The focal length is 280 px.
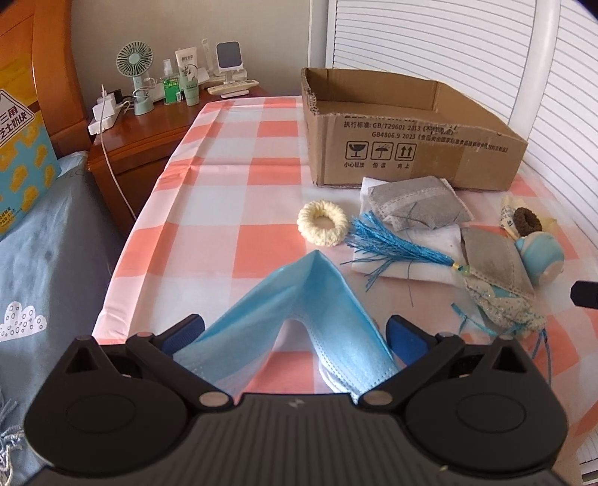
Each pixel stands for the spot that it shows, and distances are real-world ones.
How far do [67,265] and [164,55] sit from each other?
2.423 feet

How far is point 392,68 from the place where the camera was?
649 mm

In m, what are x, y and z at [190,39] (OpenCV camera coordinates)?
(-0.345, -0.694, 0.670)

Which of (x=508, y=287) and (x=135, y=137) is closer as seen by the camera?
(x=508, y=287)

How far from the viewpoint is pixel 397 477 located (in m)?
0.035

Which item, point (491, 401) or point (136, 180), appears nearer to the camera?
point (491, 401)

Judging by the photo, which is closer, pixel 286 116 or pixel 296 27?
pixel 286 116

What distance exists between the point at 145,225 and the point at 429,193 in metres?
0.270

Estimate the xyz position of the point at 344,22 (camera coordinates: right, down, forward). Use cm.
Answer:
(16.8, -79.1, 71.4)

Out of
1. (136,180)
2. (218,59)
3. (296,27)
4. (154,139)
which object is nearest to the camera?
(154,139)

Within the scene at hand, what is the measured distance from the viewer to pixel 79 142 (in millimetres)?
537

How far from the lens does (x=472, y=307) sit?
17.6 cm

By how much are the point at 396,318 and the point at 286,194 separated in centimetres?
17.4

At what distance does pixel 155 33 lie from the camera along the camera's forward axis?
0.593 m

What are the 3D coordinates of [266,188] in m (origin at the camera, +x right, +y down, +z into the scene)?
(-0.029, -0.062, 0.272)

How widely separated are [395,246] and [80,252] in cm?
49.9

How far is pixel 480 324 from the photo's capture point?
16.1cm

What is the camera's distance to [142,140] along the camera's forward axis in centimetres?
49.4

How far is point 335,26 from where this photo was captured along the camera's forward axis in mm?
760

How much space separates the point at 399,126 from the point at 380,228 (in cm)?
9.5

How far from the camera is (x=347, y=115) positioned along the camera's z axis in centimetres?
21.2

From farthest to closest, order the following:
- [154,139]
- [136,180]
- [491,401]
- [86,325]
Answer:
1. [136,180]
2. [154,139]
3. [86,325]
4. [491,401]

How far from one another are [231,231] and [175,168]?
13.8cm
